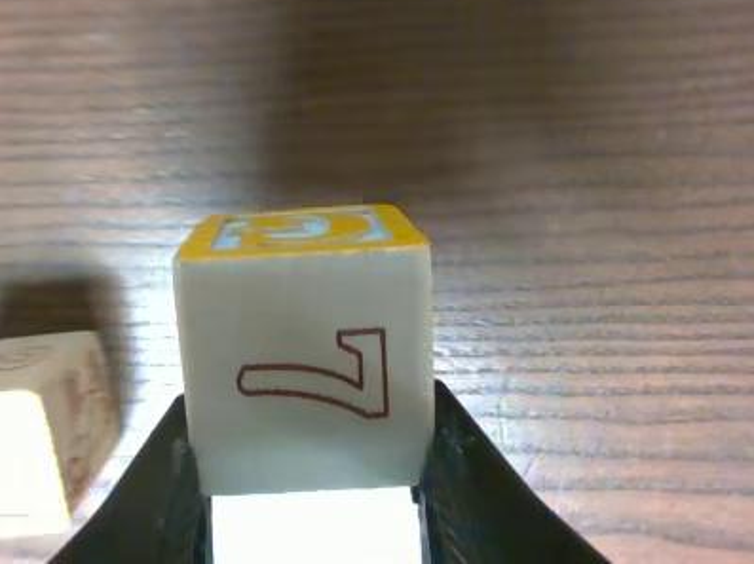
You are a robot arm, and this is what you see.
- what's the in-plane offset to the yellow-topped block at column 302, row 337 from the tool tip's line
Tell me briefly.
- Just 0.1 cm to the right and 2.5 cm up.
